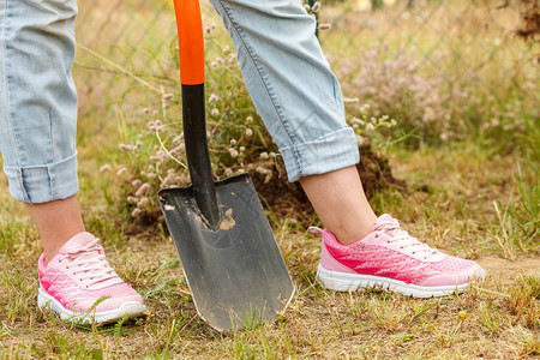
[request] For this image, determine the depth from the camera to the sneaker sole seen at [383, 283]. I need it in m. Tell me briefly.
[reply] About 1.43 meters.
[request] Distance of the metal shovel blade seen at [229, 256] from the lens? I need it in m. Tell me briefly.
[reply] Approximately 1.40 meters.
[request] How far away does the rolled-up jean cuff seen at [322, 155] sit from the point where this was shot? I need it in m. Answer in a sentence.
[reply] The depth is 1.36 meters.
